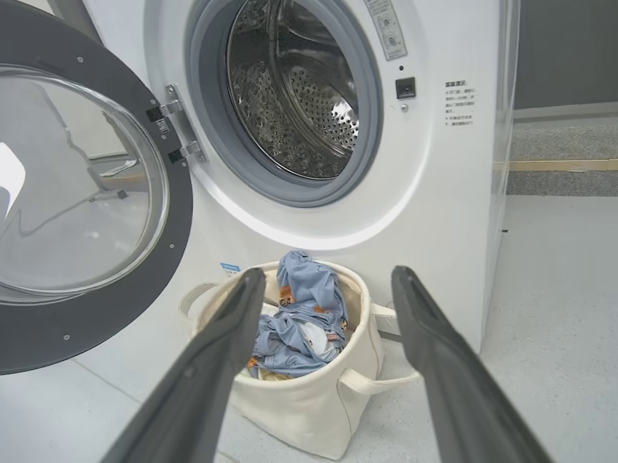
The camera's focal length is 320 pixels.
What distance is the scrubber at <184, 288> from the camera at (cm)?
no scrubber in view
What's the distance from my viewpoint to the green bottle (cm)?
green bottle not visible
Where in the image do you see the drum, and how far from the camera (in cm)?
<299, 97>, 79.8cm
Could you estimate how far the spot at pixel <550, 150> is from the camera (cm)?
88.9cm
